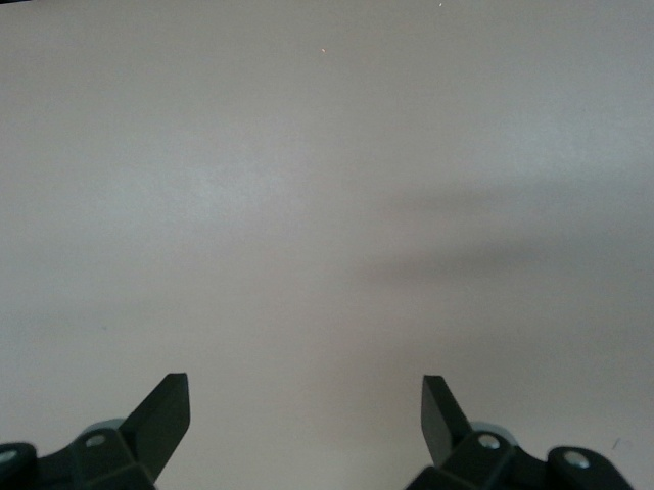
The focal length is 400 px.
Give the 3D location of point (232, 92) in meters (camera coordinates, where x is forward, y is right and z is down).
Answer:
(0.517, -0.127, -0.207)

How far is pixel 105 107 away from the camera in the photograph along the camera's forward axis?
53.1 cm

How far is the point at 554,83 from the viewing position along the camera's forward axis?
0.490 meters

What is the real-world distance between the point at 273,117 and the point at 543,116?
34.3 cm

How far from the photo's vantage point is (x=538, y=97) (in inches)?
19.44

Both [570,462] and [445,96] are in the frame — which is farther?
[445,96]

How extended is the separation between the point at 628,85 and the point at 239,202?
1.676 feet

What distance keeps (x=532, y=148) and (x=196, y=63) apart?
0.448m

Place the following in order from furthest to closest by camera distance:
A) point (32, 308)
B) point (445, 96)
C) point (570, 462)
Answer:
1. point (32, 308)
2. point (445, 96)
3. point (570, 462)

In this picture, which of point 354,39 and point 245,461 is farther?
point 245,461

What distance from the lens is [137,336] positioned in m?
0.574

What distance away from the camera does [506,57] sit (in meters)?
0.490

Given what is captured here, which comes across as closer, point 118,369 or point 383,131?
point 383,131

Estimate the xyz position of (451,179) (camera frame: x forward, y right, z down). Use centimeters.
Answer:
(51.4, 15.7, -9.3)

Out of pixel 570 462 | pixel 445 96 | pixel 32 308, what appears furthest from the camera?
pixel 32 308

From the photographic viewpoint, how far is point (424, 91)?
503mm

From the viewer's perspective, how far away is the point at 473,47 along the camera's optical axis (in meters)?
0.492

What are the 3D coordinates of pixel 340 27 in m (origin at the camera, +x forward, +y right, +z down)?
(0.502, 0.014, -0.285)

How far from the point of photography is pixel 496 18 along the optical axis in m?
0.488

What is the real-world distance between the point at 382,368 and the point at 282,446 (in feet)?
0.632

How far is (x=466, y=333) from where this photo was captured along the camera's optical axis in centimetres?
54.5

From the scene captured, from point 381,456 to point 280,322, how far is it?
9.82 inches

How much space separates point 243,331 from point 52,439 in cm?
37.7
